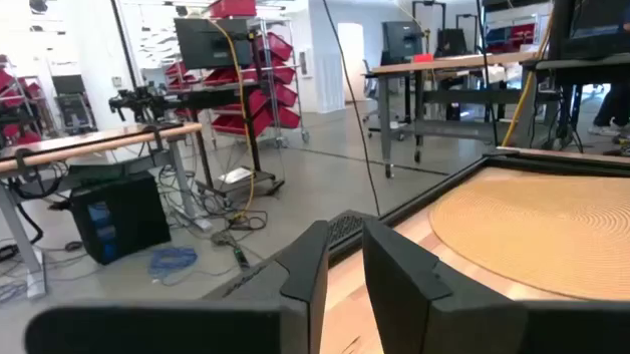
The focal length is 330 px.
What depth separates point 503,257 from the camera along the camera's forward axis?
1.316 feet

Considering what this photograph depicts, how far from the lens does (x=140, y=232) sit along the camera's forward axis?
2.200 meters

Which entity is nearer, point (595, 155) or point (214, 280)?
point (595, 155)

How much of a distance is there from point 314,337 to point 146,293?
6.622 ft

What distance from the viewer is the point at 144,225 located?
2213mm

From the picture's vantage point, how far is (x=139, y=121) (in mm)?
2461

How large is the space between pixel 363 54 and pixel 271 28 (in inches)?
61.16

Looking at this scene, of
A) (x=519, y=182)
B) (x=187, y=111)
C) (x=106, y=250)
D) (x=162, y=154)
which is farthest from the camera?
(x=187, y=111)

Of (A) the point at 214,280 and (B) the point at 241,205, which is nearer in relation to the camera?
(A) the point at 214,280

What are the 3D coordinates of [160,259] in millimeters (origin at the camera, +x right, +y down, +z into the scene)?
(-996, 529, 2077)

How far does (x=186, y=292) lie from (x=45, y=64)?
14.279 feet

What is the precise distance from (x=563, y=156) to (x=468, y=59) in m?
2.131

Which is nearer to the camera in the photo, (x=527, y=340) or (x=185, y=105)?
(x=527, y=340)

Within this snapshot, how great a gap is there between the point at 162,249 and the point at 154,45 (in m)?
3.374

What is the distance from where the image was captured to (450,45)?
3.658 m

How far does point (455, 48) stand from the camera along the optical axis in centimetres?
365.6

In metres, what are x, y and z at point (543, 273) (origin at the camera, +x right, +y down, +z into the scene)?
(0.260, 0.110, 0.364)

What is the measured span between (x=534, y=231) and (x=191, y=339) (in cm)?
52.5

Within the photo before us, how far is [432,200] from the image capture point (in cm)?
58.5

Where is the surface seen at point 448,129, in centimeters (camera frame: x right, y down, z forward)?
(127.2, -44.7, 307.6)

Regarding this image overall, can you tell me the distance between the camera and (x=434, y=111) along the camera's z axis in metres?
3.621

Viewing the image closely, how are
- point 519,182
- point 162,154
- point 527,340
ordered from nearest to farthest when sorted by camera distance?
point 527,340 < point 519,182 < point 162,154

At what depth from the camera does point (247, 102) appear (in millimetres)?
2784
